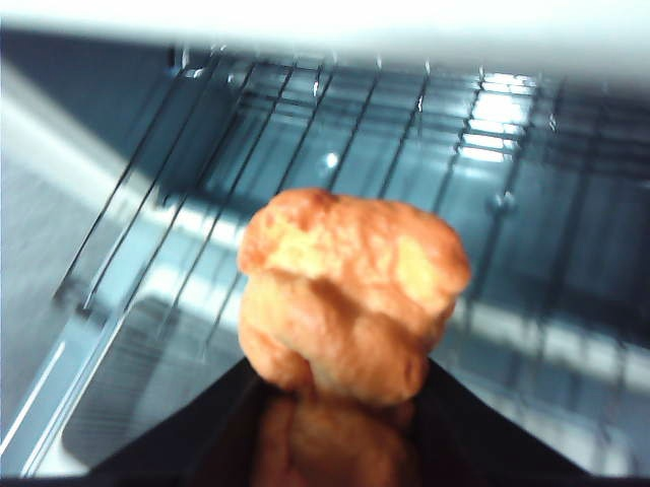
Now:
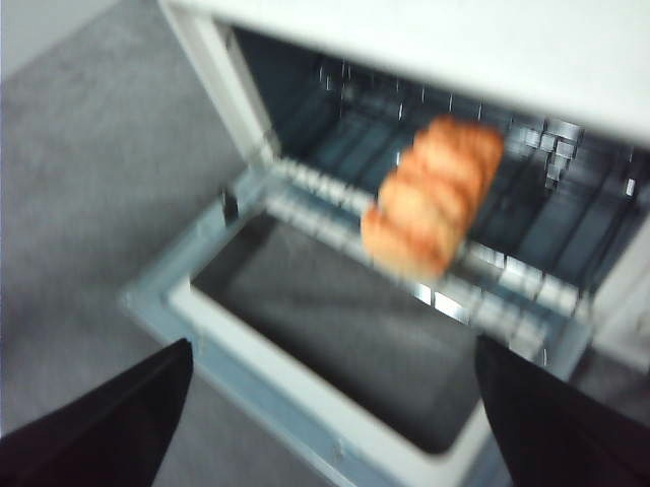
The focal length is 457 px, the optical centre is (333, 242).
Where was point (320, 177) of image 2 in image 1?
[218, 218]
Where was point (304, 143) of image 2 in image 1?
[193, 166]
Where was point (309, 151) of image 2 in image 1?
[204, 175]
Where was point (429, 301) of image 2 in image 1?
hidden
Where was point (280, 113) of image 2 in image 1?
[131, 138]
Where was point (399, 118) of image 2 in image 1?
[315, 97]
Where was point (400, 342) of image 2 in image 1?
hidden
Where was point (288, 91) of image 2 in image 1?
[133, 103]
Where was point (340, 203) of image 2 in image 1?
hidden
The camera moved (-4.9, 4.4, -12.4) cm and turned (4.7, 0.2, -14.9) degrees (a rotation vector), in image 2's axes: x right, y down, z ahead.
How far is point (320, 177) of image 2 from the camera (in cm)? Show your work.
Same point in image 1: (218, 218)
Lens distortion: small
Corrected for the turn = (218, 218) rotated by (-4.7, -0.2, 14.9) degrees = (222, 226)
Parallax in x = 222 − 320 = -98 px
Pixels from centre = 222 − 333 = -111 px
Depth = (focal length × move right − pixels from centre × move ahead) / parallax = (457 × (-4.9) − (-111) × (-12.4)) / (-98) = (-2239.3 − 1376.4) / (-98) = -3615.7 / (-98) = 36.9 cm
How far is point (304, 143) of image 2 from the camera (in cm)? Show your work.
Same point in image 1: (193, 166)
Lens distortion: small
Corrected for the turn = (193, 166) rotated by (-4.7, -0.2, 14.9) degrees = (212, 171)
Parallax in x = 212 − 304 = -92 px
Pixels from centre = 212 − 333 = -121 px
Depth = (focal length × move right − pixels from centre × move ahead) / parallax = (457 × (-4.9) − (-121) × (-12.4)) / (-92) = (-2239.3 − 1500.4) / (-92) = -3739.7 / (-92) = 40.6 cm
